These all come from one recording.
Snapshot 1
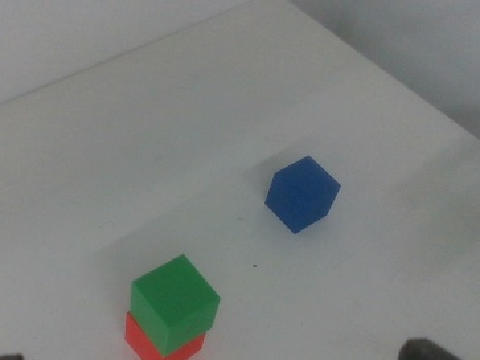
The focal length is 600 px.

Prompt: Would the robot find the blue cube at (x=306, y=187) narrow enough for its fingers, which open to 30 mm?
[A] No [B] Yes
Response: A

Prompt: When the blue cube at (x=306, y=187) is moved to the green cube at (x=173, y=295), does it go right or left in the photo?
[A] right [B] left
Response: B

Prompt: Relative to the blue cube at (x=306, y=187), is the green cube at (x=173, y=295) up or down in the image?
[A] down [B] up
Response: A

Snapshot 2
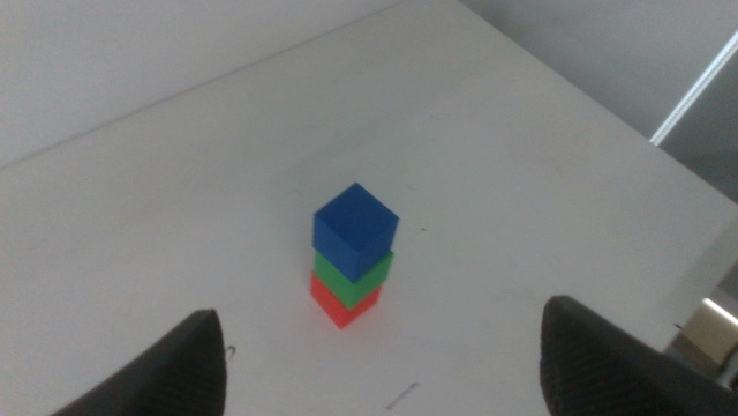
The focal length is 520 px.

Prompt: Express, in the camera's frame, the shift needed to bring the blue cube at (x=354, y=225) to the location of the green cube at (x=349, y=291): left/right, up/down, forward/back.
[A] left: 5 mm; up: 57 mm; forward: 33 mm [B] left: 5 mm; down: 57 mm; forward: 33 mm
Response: B

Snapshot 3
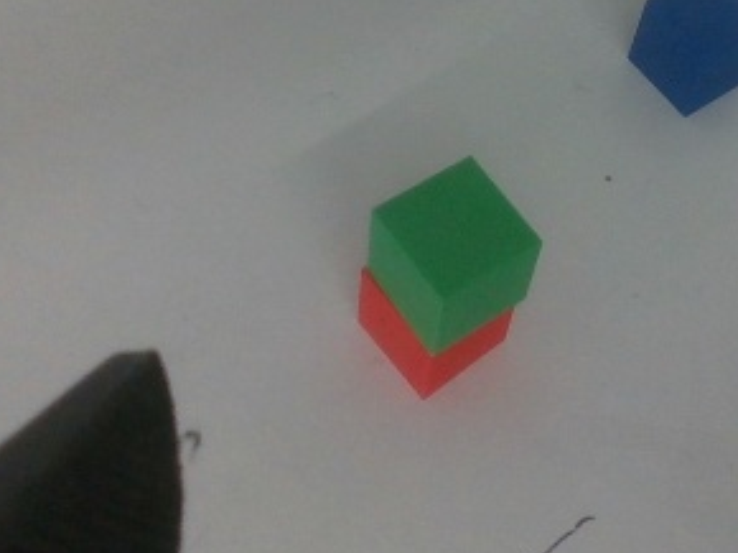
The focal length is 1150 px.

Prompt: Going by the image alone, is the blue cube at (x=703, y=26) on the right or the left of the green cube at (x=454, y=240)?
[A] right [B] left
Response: A

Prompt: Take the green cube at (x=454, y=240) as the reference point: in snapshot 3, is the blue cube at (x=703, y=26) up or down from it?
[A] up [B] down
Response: A

